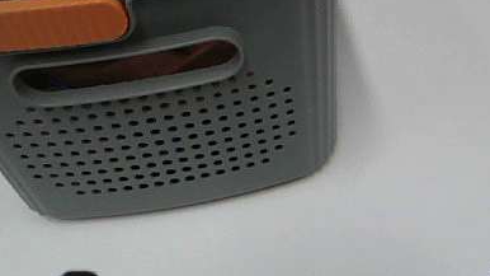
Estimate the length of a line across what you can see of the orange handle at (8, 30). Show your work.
True size: about 2.5 cm
Endpoints: (6, 1), (10, 53)
Apparent size = sqrt((10 - 6)^2 + (53 - 1)^2) = 52 px
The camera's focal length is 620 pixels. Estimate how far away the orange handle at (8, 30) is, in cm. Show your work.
Distance = focal length * true size / apparent size = 620 * 2.5 / 52 = 29.8 cm
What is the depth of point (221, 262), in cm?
41.7
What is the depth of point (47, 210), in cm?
43.6
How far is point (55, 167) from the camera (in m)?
0.393
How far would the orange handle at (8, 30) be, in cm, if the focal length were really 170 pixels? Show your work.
Distance = focal length * true size / apparent size = 170 * 2.5 / 52 = 8.2 cm
